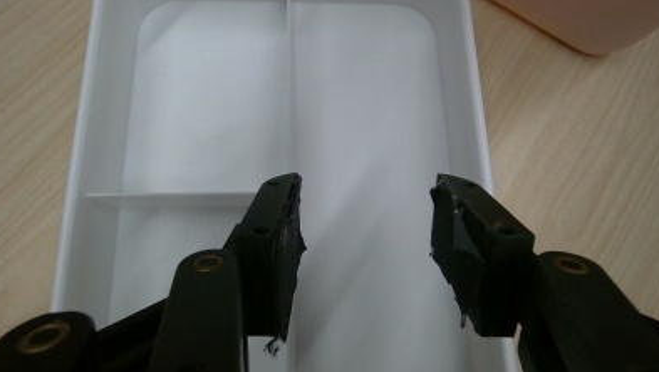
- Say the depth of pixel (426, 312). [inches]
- 6in.
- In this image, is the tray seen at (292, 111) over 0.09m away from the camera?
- Yes.
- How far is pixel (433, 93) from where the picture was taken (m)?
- 0.18m.
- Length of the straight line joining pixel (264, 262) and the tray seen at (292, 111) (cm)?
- 11cm.
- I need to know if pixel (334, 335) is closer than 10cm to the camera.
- No.
